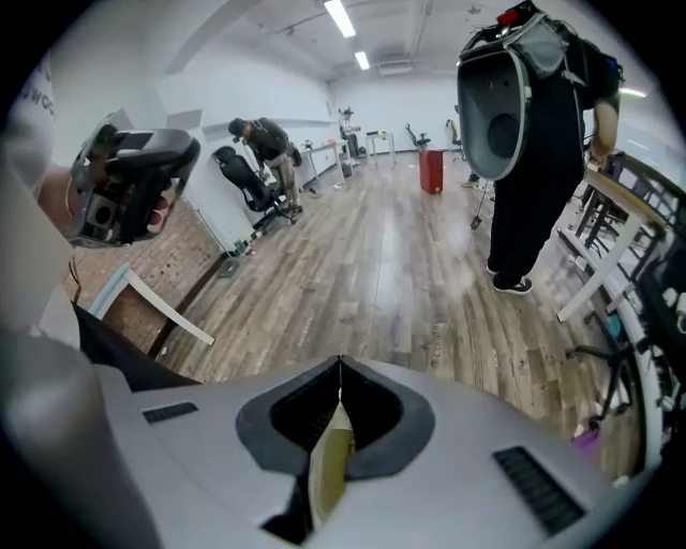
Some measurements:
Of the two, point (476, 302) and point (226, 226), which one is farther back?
point (226, 226)
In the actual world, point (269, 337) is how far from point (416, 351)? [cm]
80.6 centimeters
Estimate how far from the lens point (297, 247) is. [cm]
152.6 centimeters
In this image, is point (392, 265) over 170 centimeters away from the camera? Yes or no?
no
